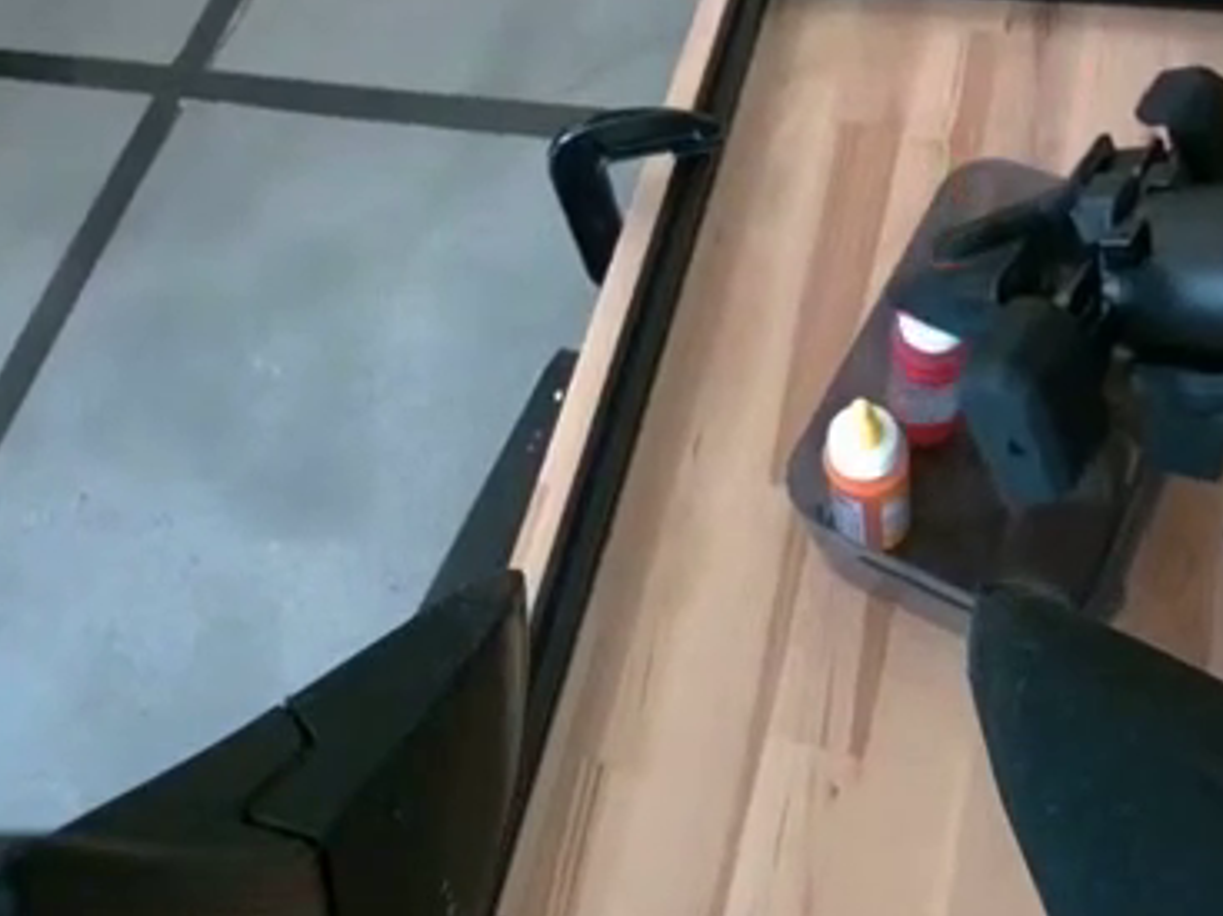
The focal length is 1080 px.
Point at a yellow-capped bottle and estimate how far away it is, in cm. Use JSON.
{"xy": [868, 471], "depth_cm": 43.9}
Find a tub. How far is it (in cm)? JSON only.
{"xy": [938, 557], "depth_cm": 47.9}
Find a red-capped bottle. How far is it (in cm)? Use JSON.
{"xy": [931, 368], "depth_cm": 46.0}
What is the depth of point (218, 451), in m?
1.629
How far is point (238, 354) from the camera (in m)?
1.704
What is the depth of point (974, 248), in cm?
41.4
